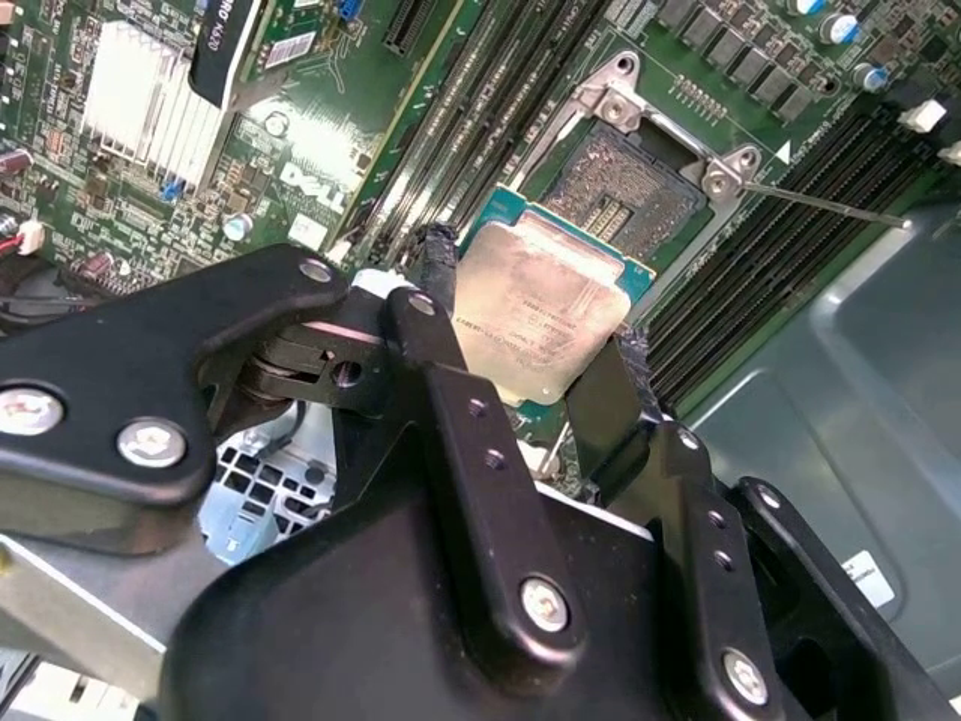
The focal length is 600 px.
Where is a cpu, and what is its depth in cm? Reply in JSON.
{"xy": [544, 301], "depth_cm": 14.2}
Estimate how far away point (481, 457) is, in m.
0.077
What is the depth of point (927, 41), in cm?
18.9
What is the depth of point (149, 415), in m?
0.063
